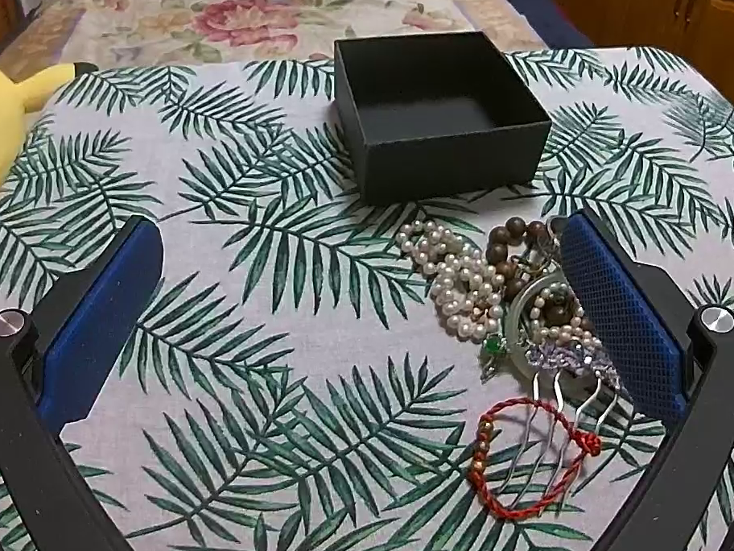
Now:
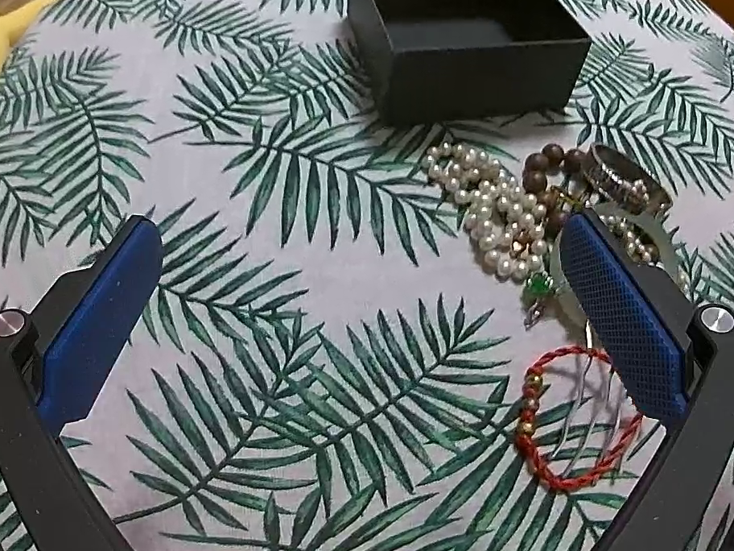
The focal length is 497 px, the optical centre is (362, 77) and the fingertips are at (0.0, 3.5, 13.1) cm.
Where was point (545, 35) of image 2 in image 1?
[510, 118]
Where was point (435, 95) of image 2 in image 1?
[408, 178]
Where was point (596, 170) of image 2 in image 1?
[549, 244]
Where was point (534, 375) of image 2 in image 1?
[486, 422]
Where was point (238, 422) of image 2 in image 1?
[234, 456]
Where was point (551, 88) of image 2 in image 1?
[516, 166]
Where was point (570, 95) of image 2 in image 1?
[536, 169]
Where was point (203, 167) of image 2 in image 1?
[205, 244]
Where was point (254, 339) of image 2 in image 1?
[248, 389]
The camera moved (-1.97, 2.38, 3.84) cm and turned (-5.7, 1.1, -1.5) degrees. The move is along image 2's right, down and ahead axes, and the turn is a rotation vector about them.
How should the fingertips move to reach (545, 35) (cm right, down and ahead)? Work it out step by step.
Same point in image 1: (510, 118)
Lens distortion: small
With the camera's turn undone = (510, 118) rotated by (5.7, -1.1, 1.5) degrees = (499, 72)
Shift in x = 499 - 545 = -46 px
Pixels from centre = 499 - 362 = 137 px
Depth = (focal length * move right - pixels from centre * move ahead) / shift = (497 * (-1.97) - 137 * 3.84) / (-46) = (-979.09 - 526.08) / (-46) = -1505.17 / (-46) = 32.7 cm
Right of the camera ≈ 12.6 cm
Down from the camera ≈ -3.0 cm
Offset = (right, down, depth) - fingertips = (12.6, -3.0, 32.7) - (0.0, 3.5, 13.1) = (12.6, -6.5, 19.6) cm
Between the fingers? no
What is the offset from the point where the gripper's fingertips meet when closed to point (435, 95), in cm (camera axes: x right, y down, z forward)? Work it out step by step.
Same point in image 1: (408, 178)
Lens distortion: small
With the camera's turn undone = (408, 178) rotated by (5.7, -1.1, 1.5) degrees = (396, 128)
Shift in x = 396 - 435 = -39 px
Pixels from centre = 396 - 362 = 34 px
Depth = (focal length * move right - pixels from centre * move ahead) / shift = (497 * (-1.97) - 34 * 3.84) / (-39) = (-979.09 - 130.56) / (-39) = -1109.65 / (-39) = 28.5 cm
Right of the camera = (x - centre x) * depth / focal length = (435 - 362) * 28.5 / 497 = 4.2 cm
Down from the camera = (y - centre y) * depth / focal length = (95 - 77) * 28.5 / 497 = 1.0 cm
Offset = (right, down, depth) - fingertips = (4.2, 1.0, 28.5) - (0.0, 3.5, 13.1) = (4.2, -2.5, 15.4) cm
Between the fingers? no
